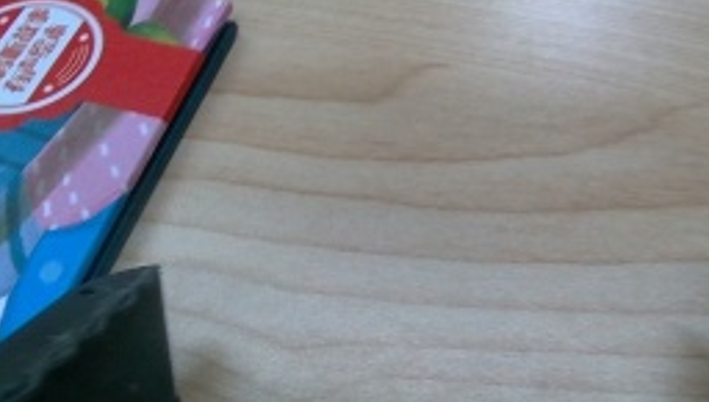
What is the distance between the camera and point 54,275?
0.339 feet

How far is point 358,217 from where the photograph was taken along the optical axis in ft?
0.373

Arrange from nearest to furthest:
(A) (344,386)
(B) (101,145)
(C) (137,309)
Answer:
1. (C) (137,309)
2. (A) (344,386)
3. (B) (101,145)

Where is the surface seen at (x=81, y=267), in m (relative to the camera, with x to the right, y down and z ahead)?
(-0.045, 0.011, 0.104)

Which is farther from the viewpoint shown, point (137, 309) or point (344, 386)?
point (344, 386)

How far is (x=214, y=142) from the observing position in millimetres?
125

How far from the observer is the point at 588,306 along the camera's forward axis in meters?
0.101

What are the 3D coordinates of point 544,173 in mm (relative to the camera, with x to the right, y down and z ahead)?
(37, -5, 116)

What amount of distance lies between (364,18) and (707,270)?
0.090 m

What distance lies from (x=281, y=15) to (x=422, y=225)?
0.064m

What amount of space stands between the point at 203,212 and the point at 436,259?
4.5cm

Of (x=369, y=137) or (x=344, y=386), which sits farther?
(x=369, y=137)

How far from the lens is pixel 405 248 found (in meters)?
0.109

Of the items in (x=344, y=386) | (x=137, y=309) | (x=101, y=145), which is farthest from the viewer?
(x=101, y=145)

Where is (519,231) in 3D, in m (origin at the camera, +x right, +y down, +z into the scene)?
(0.031, 0.006, 0.109)

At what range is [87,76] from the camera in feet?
0.414

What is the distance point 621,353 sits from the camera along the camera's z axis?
0.315 ft

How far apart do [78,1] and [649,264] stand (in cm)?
12.8

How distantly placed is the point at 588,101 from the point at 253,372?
0.086m

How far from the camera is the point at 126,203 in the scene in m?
0.113

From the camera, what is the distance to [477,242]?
0.357 ft

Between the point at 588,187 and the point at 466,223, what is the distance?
0.082ft
